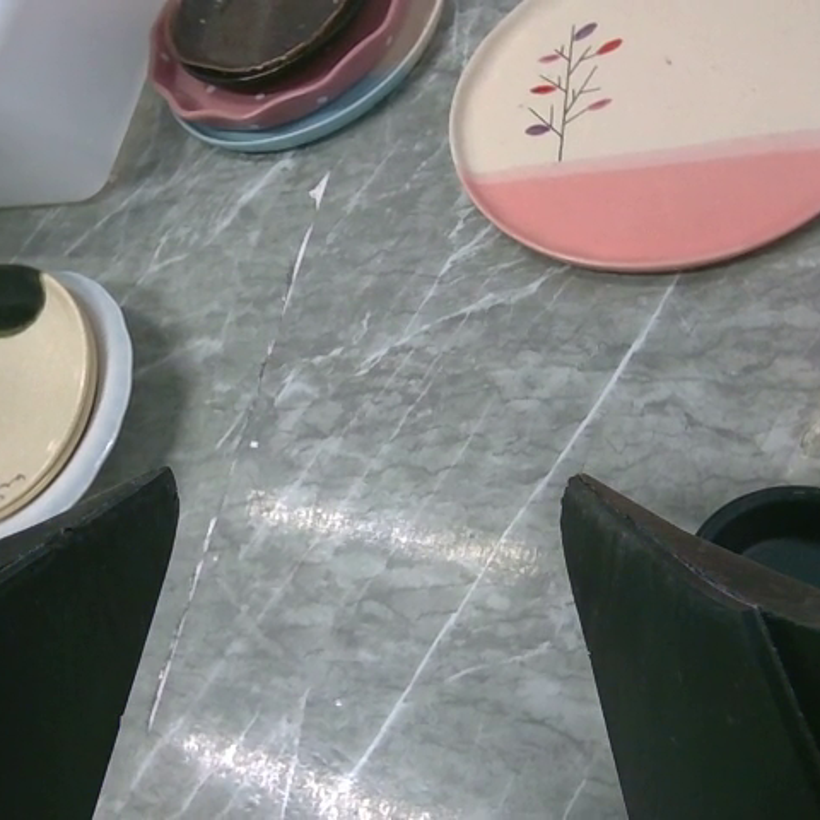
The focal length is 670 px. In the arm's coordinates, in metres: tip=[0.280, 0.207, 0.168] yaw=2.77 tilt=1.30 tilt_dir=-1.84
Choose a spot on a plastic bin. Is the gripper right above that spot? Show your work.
Plastic bin: pixel (19, 123)
Where the gripper would land: (513, 588)
Offset right in the picture ≈ -0.258 m
Offset up in the picture ≈ 0.270 m
Picture right, in the arm's axes = (cos(yaw), sin(yaw)) = (cos(2.77), sin(2.77)) = (-0.932, 0.363)
Picture up, in the arm's axes = (-sin(yaw), cos(yaw)) = (-0.363, -0.932)
Move = offset right · picture right + offset up · picture up = -0.258 · (-0.932, 0.363) + 0.270 · (-0.363, -0.932) = (0.142, -0.345) m
New position = tip + move = (0.280, 0.207) + (0.142, -0.345) = (0.422, -0.138) m
Length of the move = √(0.142² + (-0.345)²) = 0.373 m
Lined up (within 0.02 m)? 0.373 ≥ 0.02, so no
